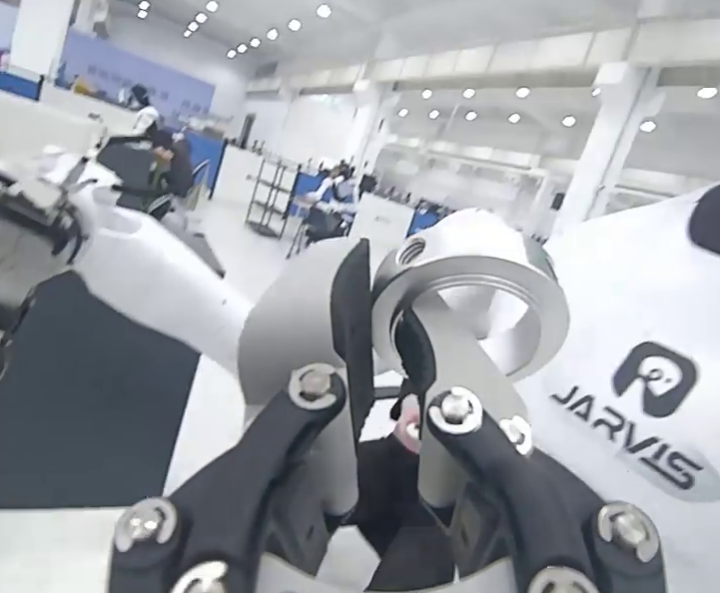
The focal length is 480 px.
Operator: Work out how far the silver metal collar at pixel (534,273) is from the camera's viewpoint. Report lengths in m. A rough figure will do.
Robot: 0.11 meters
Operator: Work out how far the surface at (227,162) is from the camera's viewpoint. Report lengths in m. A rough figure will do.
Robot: 6.42 meters
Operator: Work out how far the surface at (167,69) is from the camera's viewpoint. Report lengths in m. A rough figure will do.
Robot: 6.92 meters
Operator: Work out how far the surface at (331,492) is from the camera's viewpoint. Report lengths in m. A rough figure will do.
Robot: 0.09 meters
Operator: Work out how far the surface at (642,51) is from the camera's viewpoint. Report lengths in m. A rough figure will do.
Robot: 4.91 meters
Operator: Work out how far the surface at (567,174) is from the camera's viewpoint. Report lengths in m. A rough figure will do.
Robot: 6.11 meters
